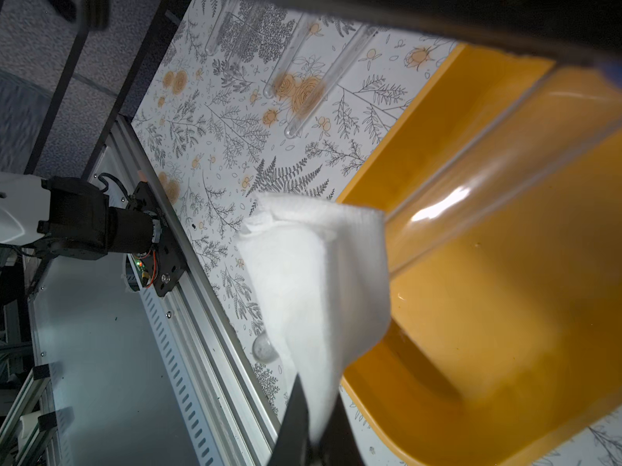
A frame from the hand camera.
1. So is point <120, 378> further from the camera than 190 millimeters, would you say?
yes
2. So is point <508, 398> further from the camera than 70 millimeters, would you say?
yes
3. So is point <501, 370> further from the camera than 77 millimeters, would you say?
yes
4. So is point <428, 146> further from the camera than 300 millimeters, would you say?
no
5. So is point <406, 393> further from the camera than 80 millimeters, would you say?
yes
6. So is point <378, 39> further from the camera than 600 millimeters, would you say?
no
